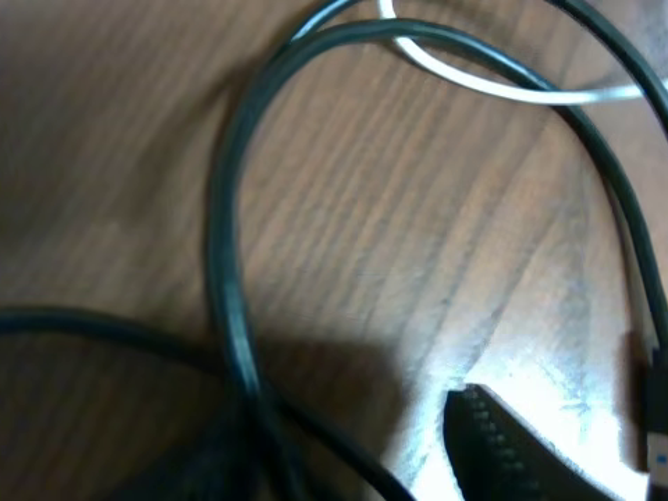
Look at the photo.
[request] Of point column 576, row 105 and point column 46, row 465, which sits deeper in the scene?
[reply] Point column 576, row 105.
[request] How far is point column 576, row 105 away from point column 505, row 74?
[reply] 24 mm.
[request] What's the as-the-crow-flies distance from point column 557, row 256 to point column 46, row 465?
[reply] 133 mm.
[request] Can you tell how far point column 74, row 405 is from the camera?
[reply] 100 mm.
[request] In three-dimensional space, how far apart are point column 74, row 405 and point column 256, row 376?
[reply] 41 mm.
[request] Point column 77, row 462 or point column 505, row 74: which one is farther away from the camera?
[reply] Point column 505, row 74.
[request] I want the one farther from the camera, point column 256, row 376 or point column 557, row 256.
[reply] Point column 557, row 256.
